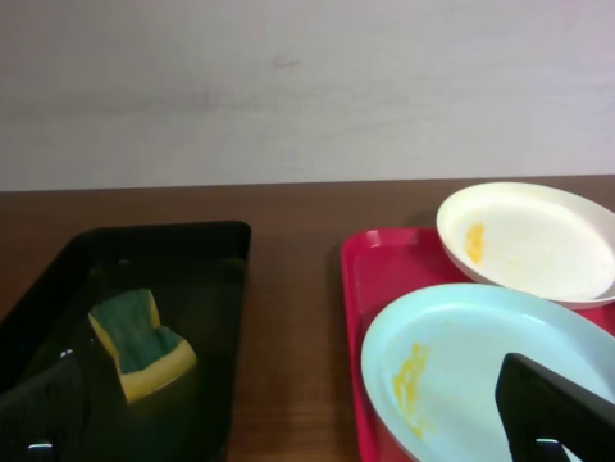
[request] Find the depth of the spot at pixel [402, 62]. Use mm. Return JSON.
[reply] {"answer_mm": 543}
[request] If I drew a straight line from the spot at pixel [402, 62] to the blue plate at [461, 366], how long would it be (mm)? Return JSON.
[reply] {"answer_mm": 395}
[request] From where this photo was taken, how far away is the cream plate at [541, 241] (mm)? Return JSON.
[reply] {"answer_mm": 435}
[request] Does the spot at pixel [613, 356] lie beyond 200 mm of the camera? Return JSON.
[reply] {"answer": true}
